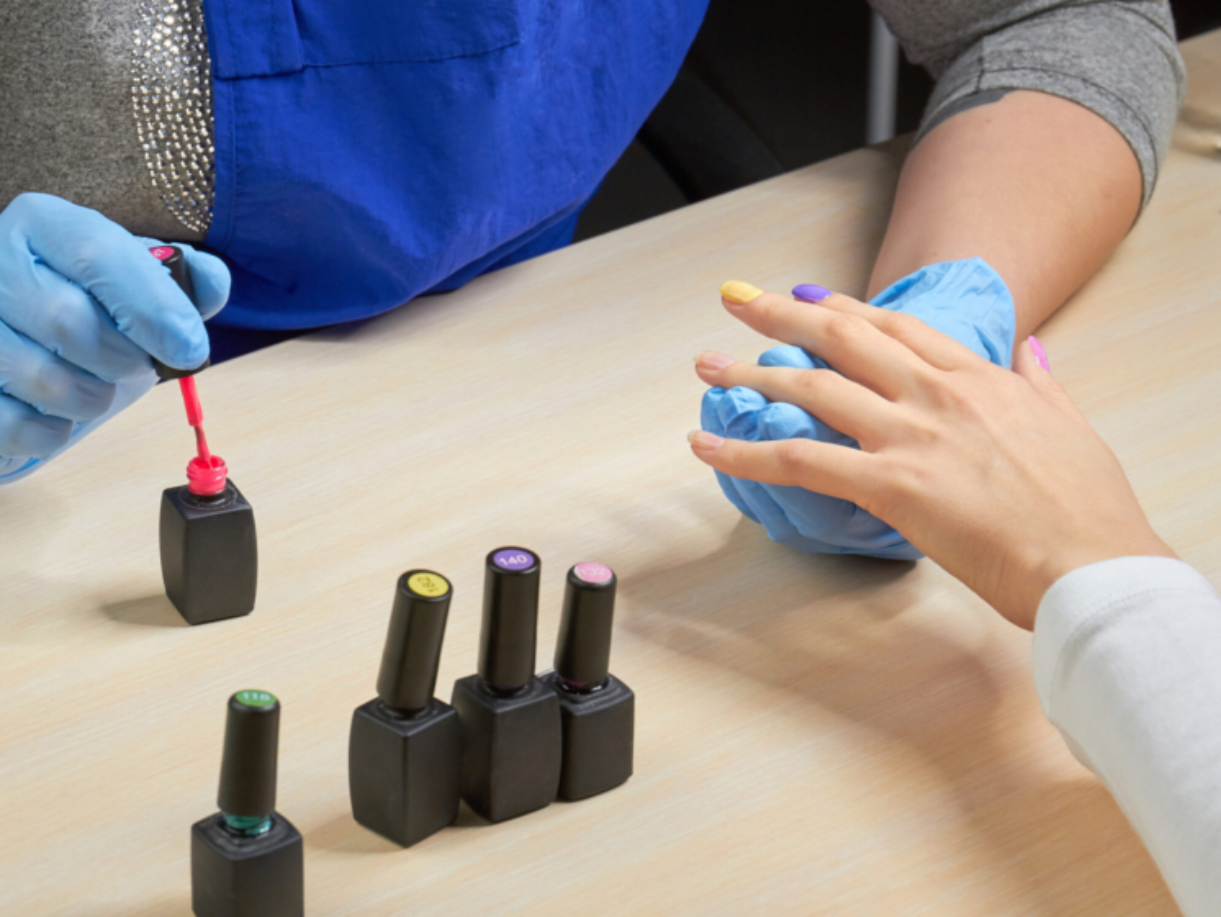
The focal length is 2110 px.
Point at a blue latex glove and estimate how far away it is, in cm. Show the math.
Position in the image: (765, 420)
Edge pixels: (755, 521), (991, 266)
Apparent size = sqrt((991 - 755)^2 + (521 - 266)^2) = 347 px
Real size: about 10.5 cm
Distance from the camera = focal length * real size / apparent size = 2110 * 10.5 / 347 = 63.8 cm
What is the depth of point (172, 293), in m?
0.59
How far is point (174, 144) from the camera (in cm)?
69.3
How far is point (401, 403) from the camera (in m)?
0.70
